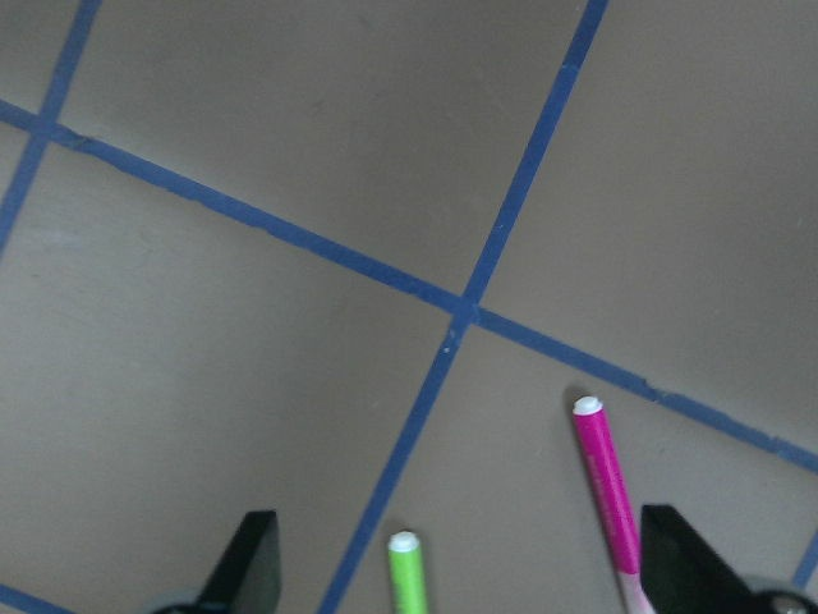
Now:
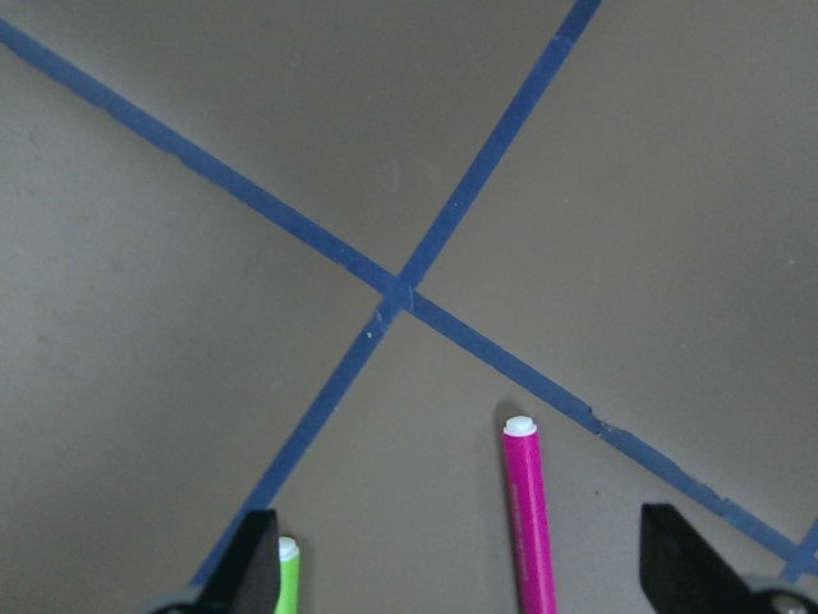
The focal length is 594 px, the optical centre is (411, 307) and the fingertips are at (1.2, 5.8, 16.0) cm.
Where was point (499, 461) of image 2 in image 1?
[574, 438]
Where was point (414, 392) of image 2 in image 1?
[493, 391]
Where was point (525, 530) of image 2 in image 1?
[606, 493]
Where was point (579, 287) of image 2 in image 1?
[617, 279]
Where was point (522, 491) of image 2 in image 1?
[598, 460]
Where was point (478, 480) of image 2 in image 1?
[560, 457]
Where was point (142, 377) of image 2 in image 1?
[263, 419]
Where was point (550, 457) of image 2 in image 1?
[617, 427]
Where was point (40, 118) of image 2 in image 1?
[146, 218]
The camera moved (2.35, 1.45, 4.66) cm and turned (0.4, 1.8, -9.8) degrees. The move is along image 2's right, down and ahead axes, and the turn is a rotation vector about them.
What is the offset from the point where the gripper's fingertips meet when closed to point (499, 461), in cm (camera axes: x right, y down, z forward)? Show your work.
Match in image 1: (574, 438)
Lens distortion: small
Corrected for the turn = (574, 438) rotated by (-0.4, -1.8, 9.8) degrees = (530, 465)
Shift in x = 530 - 499 = 31 px
Pixels from centre = 530 - 411 = 119 px
Depth = (focal length * move right - pixels from centre * move ahead) / shift = (594 * 2.35 - 119 * 4.66) / 31 = (1395.9 - 554.54) / 31 = 841.36 / 31 = 27.1 cm
Right of the camera = (x - centre x) * depth / focal length = (499 - 411) * 27.1 / 594 = 4.0 cm
Down from the camera = (y - centre y) * depth / focal length = (461 - 307) * 27.1 / 594 = 7.0 cm
From the fingertips = (right, down, depth) - fingertips = (4.0, 7.0, 27.1) - (1.2, 5.8, 16.0) = (2.8, 1.2, 11.1) cm
Between the fingers? no
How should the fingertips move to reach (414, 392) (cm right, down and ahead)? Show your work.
Match in image 1: (493, 391)
Lens distortion: small
Corrected for the turn = (493, 391) rotated by (-0.4, -1.8, 9.8) degrees = (458, 406)
Shift in x = 458 - 414 = 44 px
Pixels from centre = 458 - 411 = 47 px
Depth = (focal length * move right - pixels from centre * move ahead) / shift = (594 * 2.35 - 47 * 4.66) / 44 = (1395.9 - 219.02) / 44 = 1176.88 / 44 = 26.7 cm
Right of the camera = (x - centre x) * depth / focal length = (414 - 411) * 26.7 / 594 = 0.1 cm
Down from the camera = (y - centre y) * depth / focal length = (392 - 307) * 26.7 / 594 = 3.8 cm
From the fingertips = (right, down, depth) - fingertips = (0.1, 3.8, 26.7) - (1.2, 5.8, 16.0) = (-1.1, -2.0, 10.7) cm
Between the fingers? no
